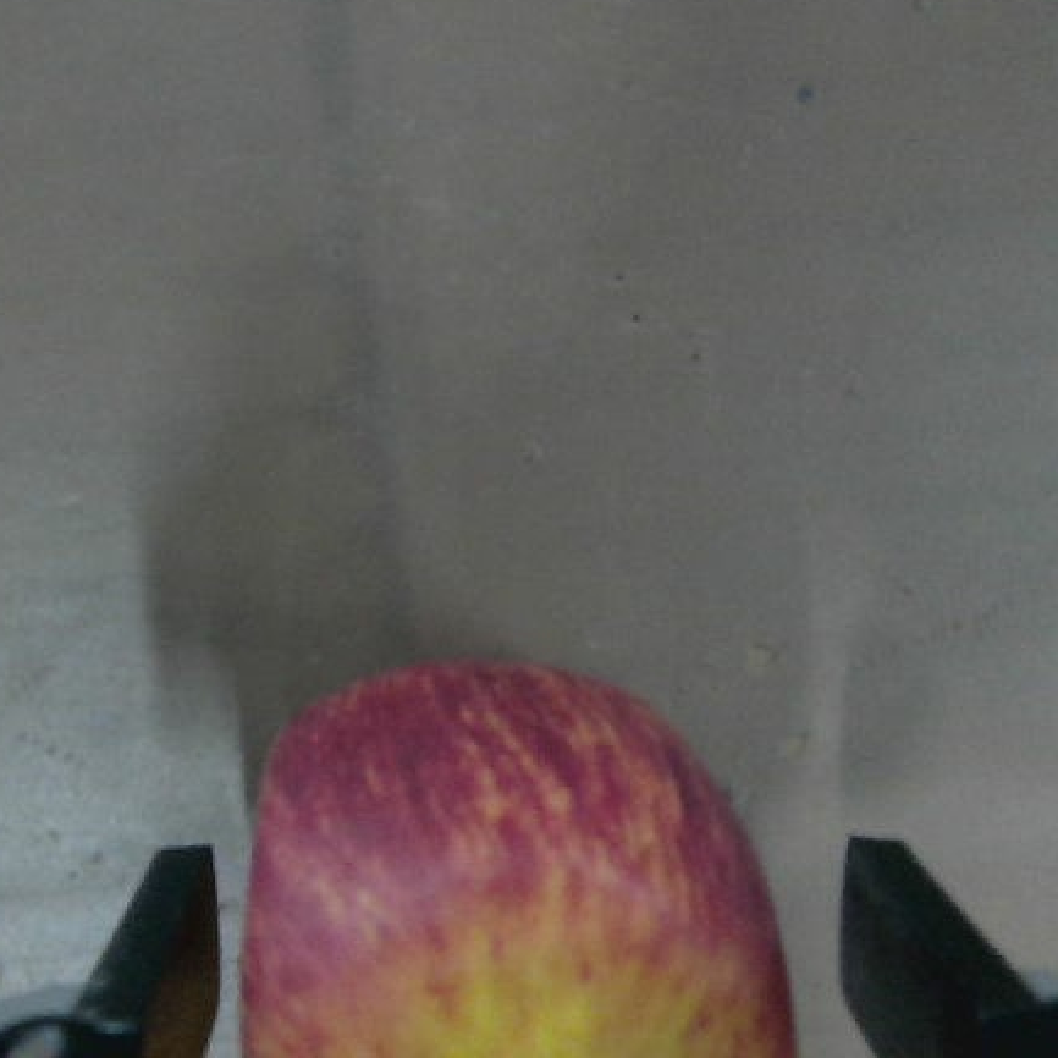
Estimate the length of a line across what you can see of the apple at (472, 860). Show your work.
Actual size ≈ 5.2 cm
Edges: (252, 860), (756, 860)
Size in pixels = 756 − 252 = 504 px
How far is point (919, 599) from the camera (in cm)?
16.3
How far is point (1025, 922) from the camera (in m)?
0.170
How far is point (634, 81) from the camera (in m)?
0.151
